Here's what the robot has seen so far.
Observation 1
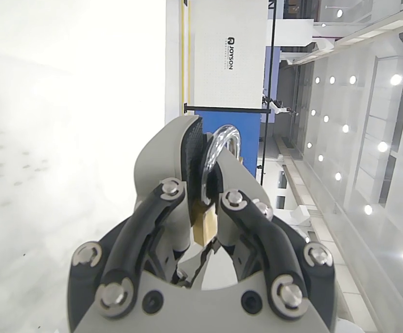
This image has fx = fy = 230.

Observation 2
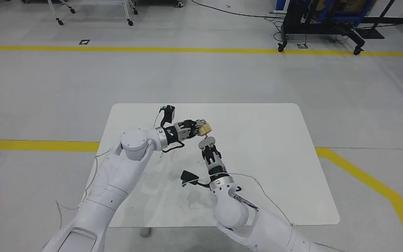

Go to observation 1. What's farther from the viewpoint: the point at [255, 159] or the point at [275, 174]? the point at [275, 174]
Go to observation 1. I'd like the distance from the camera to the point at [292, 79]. 9.47 metres
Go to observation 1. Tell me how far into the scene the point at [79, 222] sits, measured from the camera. 0.36 metres
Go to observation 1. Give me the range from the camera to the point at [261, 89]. 3.04 metres
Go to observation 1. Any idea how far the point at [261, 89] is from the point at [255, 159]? 0.99 metres
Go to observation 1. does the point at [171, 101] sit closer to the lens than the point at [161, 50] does no
